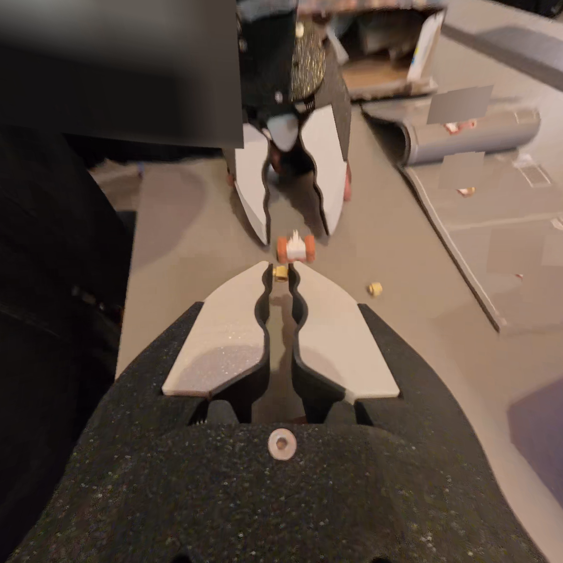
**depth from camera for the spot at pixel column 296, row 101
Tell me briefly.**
The camera is 17.5 cm from the spot at pixel column 296, row 101.

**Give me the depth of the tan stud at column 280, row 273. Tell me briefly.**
Estimated at 15.0 cm.

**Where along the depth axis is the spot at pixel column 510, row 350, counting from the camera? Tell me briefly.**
Roughly 15.7 cm from the viewpoint.

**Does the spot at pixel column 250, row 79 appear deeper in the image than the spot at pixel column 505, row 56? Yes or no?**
no

